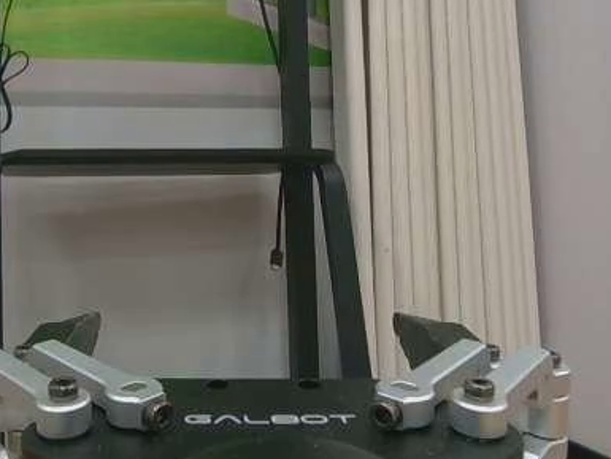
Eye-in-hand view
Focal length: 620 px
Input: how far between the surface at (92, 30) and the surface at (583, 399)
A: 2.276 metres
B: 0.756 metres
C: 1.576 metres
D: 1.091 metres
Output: D
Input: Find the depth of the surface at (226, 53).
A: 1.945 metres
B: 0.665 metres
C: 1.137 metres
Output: C
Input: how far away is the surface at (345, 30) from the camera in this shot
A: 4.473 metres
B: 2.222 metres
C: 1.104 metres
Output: C
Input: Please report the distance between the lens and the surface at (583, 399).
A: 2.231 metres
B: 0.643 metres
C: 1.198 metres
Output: C
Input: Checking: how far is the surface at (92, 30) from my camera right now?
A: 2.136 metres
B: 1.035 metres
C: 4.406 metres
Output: B
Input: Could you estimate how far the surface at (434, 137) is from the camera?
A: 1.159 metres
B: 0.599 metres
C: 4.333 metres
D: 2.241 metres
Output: A
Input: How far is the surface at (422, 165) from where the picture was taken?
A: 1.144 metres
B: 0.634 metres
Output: A
